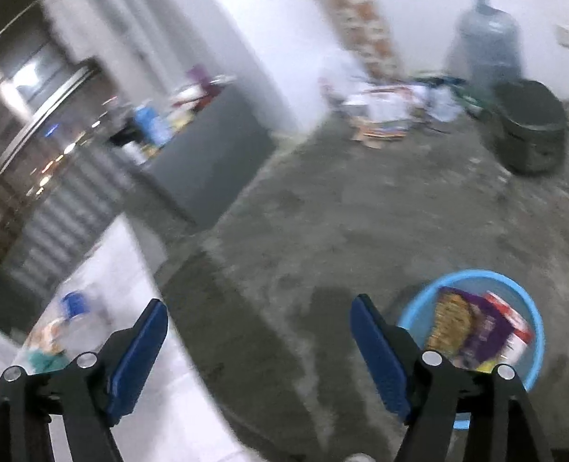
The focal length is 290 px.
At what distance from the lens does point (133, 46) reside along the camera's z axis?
100.3 cm

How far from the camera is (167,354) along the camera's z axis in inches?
10.31

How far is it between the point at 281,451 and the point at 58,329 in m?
0.57

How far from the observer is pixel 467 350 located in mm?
352

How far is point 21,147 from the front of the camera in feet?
4.81

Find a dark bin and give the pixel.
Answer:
[530, 130]

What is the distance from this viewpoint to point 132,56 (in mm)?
1019

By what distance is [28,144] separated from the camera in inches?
59.77

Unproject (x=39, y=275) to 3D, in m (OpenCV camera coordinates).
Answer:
(-2.168, 0.414, 1.857)

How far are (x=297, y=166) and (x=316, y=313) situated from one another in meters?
0.68

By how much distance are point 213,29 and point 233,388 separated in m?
1.37

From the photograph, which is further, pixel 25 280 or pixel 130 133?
pixel 25 280

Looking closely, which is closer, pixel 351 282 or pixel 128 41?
pixel 351 282

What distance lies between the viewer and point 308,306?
775mm

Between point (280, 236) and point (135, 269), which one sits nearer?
point (135, 269)

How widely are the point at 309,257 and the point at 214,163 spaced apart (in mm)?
576

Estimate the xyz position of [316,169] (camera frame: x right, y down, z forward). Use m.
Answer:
(0.131, -0.243, 1.125)

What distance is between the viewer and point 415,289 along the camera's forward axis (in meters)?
0.65

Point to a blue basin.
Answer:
(535,317)

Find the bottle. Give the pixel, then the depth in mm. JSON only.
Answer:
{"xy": [74, 317], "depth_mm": 277}
